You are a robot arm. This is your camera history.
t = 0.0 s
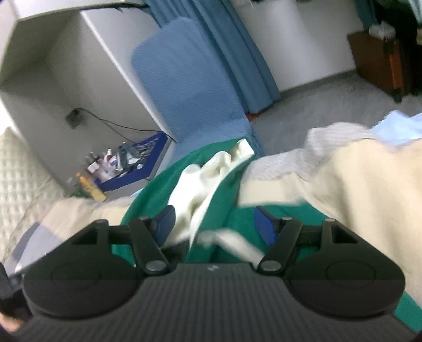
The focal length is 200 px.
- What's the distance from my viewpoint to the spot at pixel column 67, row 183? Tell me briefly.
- Roughly 0.801 m from the viewpoint.
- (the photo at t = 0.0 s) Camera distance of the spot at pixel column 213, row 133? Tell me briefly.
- Its depth is about 0.889 m.
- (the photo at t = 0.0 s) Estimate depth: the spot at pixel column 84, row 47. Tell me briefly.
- 0.688 m or so.
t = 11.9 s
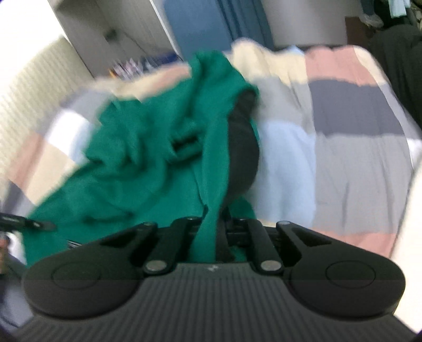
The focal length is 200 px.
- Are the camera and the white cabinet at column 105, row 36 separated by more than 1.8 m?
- no
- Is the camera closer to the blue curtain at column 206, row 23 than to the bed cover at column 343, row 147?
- no
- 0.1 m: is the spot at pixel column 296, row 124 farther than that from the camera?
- yes
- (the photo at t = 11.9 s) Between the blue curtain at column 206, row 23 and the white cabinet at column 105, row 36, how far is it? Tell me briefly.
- Looks like 0.766 m.
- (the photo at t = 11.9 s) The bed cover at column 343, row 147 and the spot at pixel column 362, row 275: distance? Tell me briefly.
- Somewhere around 0.277 m.
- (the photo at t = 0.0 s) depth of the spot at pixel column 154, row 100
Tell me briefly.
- Estimated at 0.894 m.
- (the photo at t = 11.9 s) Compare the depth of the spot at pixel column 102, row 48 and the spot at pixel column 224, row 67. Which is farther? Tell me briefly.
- The spot at pixel column 102, row 48 is farther.
